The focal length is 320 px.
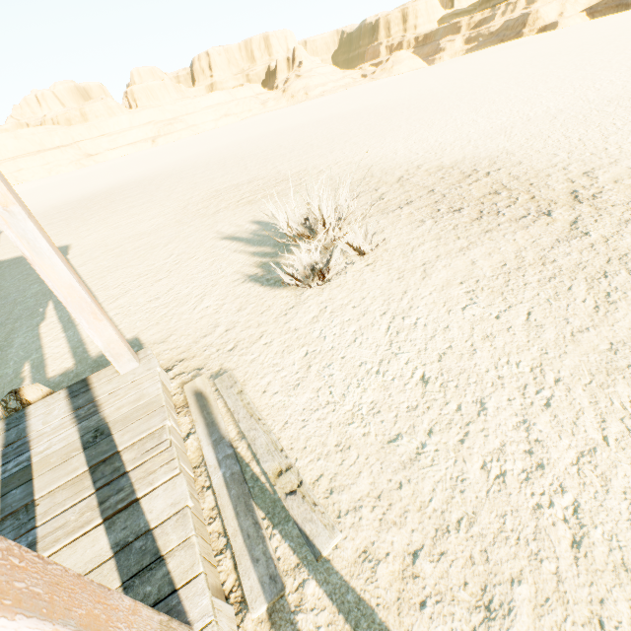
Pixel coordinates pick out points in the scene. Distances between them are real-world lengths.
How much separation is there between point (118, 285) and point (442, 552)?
6.68 meters

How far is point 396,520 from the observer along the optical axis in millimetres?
1885

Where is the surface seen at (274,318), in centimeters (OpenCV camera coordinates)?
(-51, 4, 395)

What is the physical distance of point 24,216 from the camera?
222 cm

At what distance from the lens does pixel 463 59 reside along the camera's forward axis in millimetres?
63406

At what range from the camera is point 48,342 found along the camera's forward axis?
4902mm

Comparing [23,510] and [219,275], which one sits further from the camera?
[219,275]

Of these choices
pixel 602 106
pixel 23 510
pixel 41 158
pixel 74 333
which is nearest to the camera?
pixel 23 510

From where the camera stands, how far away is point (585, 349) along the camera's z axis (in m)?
2.53

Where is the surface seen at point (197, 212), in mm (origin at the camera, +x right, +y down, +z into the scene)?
(-3650, -3192, 9773)

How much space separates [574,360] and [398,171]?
7.01 meters

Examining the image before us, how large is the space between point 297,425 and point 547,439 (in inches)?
68.8

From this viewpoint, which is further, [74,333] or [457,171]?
[457,171]

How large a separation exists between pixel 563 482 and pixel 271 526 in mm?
1776

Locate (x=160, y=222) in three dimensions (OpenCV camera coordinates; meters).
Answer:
(-4.87, -2.92, 9.89)

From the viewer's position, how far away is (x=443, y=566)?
5.46 ft

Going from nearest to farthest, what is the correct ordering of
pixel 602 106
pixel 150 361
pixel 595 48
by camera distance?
pixel 150 361, pixel 602 106, pixel 595 48

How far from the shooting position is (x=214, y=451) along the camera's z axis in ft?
8.30

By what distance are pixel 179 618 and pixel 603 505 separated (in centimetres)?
221

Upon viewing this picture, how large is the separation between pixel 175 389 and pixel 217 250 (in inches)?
152

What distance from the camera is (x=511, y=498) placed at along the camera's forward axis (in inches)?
72.4

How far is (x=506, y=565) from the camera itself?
1610 millimetres

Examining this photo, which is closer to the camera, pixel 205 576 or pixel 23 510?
pixel 205 576
